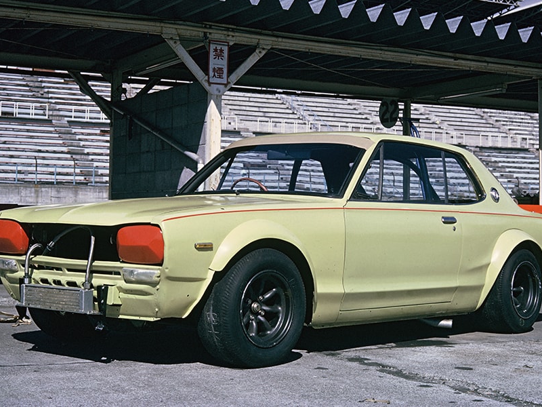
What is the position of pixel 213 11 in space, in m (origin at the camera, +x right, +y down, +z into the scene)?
(-0.76, -2.50, 11.17)

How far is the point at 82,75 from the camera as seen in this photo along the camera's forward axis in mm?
15852

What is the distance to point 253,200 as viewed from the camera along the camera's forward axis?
569cm

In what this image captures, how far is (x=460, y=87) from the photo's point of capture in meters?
16.8

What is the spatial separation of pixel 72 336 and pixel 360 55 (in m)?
8.29

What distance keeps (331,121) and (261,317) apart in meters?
31.3

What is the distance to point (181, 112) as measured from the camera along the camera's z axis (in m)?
12.8

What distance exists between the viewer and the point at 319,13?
11.4 m

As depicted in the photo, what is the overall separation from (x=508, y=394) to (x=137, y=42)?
9.95 meters

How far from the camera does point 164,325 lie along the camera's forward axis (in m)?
5.35

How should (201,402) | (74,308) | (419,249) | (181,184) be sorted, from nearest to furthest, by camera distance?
(201,402) → (74,308) → (419,249) → (181,184)

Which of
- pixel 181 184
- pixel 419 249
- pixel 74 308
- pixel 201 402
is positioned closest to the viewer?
pixel 201 402

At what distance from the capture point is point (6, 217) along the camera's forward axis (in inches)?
220

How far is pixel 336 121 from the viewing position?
119 ft

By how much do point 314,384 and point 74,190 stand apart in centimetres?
1941

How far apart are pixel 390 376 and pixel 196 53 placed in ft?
31.9

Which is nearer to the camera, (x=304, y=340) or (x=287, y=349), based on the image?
(x=287, y=349)

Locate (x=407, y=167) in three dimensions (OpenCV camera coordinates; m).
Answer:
(1.03, -0.27, 6.46)

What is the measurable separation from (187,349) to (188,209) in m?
1.23

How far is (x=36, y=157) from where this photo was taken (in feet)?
84.6

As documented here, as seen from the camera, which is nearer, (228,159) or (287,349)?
(287,349)

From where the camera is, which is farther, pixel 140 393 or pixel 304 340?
pixel 304 340

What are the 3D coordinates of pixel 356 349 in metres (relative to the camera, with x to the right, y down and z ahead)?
(0.59, 1.02, 5.97)
